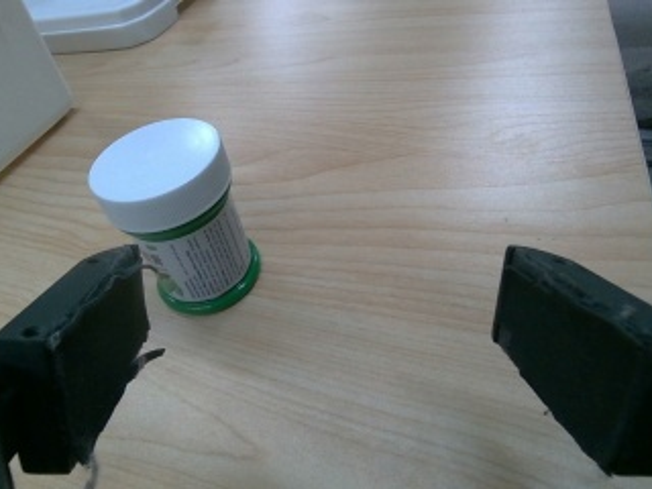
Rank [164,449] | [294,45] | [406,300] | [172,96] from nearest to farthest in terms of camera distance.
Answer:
[164,449] → [406,300] → [172,96] → [294,45]

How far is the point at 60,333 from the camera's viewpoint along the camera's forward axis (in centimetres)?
5.9

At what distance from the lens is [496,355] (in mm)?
129

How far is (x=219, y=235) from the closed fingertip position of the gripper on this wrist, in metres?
0.039

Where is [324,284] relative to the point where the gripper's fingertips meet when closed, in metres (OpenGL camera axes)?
(0.001, -0.007, -0.041)

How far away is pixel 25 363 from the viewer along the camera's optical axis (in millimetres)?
58

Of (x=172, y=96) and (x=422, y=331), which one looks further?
(x=172, y=96)

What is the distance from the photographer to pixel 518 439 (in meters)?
0.113

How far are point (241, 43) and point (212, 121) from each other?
10.2 centimetres

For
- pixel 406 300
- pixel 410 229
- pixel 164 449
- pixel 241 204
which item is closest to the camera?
pixel 164 449

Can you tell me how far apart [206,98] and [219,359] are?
17.9 centimetres

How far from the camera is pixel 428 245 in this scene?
0.160 metres

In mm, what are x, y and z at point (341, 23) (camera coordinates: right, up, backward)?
(10, 154, -310)

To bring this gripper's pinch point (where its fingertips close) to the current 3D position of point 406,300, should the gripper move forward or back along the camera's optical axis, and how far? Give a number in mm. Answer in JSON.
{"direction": "forward", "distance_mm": 33}

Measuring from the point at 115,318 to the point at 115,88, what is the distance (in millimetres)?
270

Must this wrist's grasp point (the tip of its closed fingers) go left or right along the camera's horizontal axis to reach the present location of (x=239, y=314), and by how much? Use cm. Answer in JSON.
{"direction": "left", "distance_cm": 2.8}

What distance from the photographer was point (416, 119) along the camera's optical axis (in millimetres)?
215

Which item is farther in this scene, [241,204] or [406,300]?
[241,204]

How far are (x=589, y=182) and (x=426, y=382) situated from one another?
103 mm

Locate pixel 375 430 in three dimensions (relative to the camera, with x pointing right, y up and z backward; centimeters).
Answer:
(1.3, -4.9, -11.8)

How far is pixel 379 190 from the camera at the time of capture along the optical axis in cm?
18.4

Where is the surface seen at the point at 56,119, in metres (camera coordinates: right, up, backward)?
(-0.166, 0.077, -0.256)

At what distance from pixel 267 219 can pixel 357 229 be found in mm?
37

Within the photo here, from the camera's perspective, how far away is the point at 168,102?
10.45 inches

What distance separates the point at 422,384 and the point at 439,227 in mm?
62

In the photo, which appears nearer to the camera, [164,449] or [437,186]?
[164,449]

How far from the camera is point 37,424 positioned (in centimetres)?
6.0
